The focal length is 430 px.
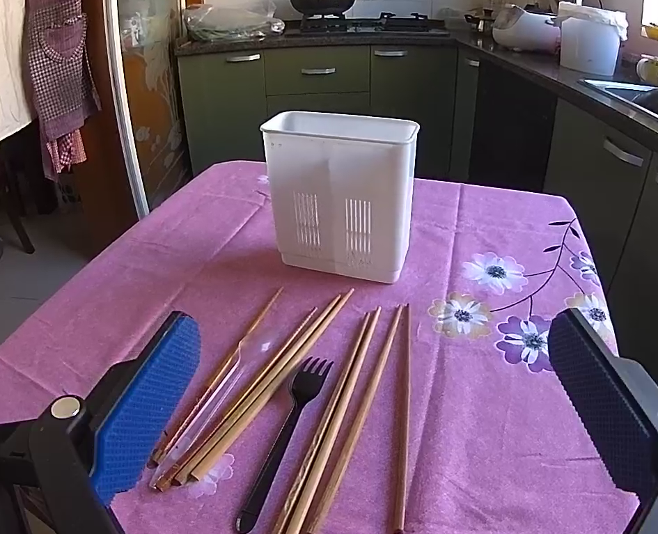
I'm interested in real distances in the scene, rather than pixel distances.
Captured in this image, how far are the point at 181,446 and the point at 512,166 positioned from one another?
1348mm

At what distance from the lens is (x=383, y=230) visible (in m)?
0.403

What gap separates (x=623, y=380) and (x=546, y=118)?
3.902 feet

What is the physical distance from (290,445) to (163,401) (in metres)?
0.223

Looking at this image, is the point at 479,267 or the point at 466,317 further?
the point at 479,267

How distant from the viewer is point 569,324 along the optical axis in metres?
0.094

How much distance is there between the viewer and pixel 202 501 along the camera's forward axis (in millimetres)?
258

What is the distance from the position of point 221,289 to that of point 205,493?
9.07 inches

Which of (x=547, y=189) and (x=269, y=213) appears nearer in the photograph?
(x=269, y=213)

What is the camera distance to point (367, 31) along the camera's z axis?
173.9 cm

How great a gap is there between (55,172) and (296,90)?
109.2 cm

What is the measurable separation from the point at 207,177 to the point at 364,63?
1330 mm

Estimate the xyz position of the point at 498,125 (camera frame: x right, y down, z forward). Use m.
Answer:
(0.604, -0.495, 1.387)

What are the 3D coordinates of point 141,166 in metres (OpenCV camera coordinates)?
(-0.707, -0.349, 1.464)

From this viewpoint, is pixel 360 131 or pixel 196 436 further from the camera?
pixel 360 131

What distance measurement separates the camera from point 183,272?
0.470 meters

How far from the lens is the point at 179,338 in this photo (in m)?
0.108

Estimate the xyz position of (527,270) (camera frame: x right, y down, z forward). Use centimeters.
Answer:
(22.0, 0.9, 44.3)

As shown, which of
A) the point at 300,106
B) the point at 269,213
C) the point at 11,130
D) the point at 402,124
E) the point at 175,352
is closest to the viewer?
the point at 175,352

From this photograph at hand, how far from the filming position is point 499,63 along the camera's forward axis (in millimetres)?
1249

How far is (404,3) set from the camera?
6.582ft

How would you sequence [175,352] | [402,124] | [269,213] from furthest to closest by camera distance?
[269,213] > [402,124] > [175,352]

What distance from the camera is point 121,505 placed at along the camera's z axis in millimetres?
248
